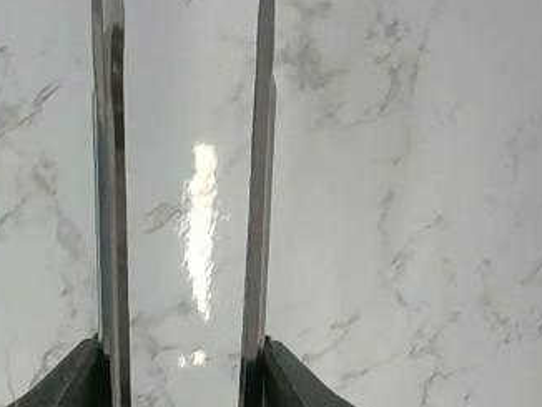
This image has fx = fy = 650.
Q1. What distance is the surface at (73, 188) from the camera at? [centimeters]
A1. Approximately 32.5 centimeters.

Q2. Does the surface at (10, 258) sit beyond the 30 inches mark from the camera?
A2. no

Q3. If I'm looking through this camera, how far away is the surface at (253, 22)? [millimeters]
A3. Approximately 324 millimeters.

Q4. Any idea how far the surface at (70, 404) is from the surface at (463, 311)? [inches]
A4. Straight line: 12.6 inches.

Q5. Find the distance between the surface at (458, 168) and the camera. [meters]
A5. 0.362 meters from the camera.

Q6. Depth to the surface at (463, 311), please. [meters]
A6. 0.383 meters or so.

